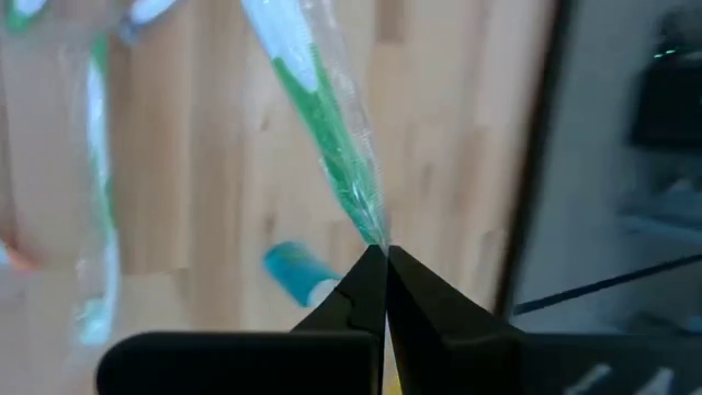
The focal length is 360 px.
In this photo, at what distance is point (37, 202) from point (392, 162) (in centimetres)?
24.7

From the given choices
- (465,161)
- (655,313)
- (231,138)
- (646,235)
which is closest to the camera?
(231,138)

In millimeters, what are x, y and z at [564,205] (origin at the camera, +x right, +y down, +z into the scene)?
(1266, 40, 2112)

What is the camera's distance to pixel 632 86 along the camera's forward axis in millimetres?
2208

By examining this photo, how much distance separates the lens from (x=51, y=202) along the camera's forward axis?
0.660 feet

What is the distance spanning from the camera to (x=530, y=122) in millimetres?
405

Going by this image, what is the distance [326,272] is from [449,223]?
7.25 inches

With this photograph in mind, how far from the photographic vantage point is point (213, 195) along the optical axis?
0.247 meters

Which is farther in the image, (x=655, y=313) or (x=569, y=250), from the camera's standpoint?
(x=655, y=313)

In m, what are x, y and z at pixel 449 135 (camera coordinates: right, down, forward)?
(0.095, -0.062, 0.347)

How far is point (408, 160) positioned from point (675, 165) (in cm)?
345.1

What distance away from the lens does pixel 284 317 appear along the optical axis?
0.976ft

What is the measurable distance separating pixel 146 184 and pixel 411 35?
0.235 meters

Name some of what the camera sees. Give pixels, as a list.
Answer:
- green toothbrush [329, 143]

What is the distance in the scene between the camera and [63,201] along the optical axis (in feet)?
0.668

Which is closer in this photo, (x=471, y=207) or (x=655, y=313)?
(x=471, y=207)

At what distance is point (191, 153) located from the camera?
0.234m

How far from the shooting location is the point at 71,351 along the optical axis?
0.222 metres
